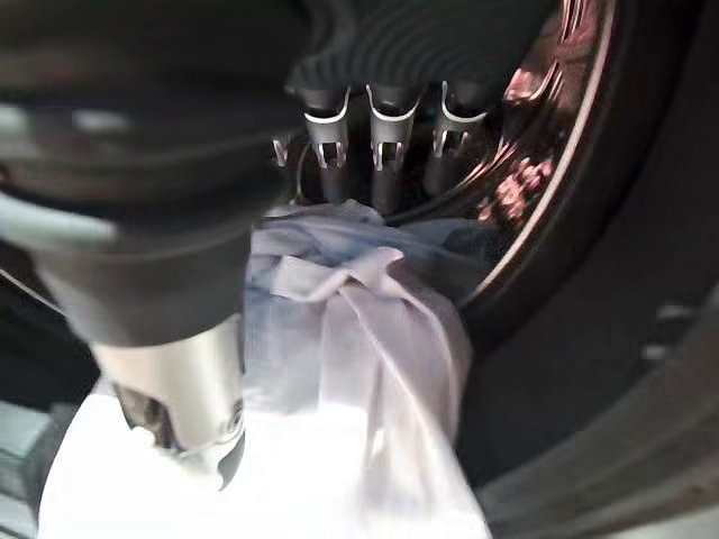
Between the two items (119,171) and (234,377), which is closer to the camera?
(119,171)

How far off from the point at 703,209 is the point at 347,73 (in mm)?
82

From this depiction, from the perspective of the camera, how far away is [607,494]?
0.285 feet

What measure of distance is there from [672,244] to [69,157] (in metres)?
0.12

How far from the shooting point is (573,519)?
0.313 feet

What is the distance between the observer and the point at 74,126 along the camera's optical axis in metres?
0.04

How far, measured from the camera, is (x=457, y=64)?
79mm

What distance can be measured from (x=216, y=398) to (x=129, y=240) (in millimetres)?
41

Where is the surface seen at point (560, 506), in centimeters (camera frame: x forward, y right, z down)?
(9.6, 5.8, 6.0)

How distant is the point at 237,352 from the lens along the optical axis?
78mm

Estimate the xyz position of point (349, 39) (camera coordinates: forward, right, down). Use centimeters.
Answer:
(6.6, 0.1, -4.5)

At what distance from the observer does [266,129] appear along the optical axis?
0.178 ft

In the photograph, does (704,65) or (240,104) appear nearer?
(240,104)

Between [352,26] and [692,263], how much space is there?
86mm

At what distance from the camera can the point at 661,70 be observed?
0.298 ft

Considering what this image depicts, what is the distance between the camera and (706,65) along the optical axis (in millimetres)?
79
